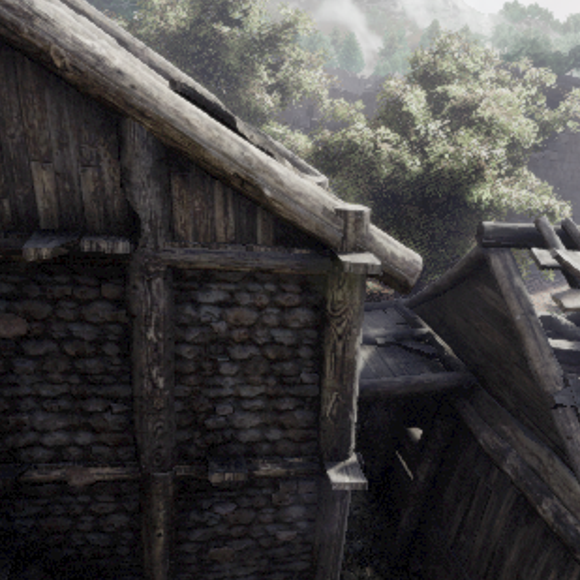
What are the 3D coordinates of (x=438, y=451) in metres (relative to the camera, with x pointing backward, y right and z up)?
(-11.37, 2.94, -3.22)

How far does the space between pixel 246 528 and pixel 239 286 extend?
3555mm

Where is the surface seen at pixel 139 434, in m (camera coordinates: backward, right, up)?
(-7.63, -1.90, -1.88)

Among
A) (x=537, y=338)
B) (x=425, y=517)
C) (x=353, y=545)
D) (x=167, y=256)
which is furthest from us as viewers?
(x=353, y=545)

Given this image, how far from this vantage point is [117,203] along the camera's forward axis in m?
7.02

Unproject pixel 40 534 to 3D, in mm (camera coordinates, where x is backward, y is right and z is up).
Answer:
(-7891, -3334, -3297)

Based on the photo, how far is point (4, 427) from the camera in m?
7.47

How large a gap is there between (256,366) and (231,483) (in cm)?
176

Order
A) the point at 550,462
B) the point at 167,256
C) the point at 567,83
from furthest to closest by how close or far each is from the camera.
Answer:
the point at 567,83, the point at 550,462, the point at 167,256

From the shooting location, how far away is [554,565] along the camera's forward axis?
7.67 m

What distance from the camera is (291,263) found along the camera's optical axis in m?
7.41

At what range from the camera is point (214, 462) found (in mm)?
7800

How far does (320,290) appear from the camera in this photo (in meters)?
7.67

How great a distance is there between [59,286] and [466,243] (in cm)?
1245

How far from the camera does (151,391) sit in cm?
744

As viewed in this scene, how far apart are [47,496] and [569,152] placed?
1140 inches

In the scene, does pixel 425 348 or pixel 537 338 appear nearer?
pixel 537 338

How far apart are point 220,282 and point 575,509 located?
5.58m

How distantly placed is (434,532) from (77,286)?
26.6 feet

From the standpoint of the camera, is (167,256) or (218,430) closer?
(167,256)

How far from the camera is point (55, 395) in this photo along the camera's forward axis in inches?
294

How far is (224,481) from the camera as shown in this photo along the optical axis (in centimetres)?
794
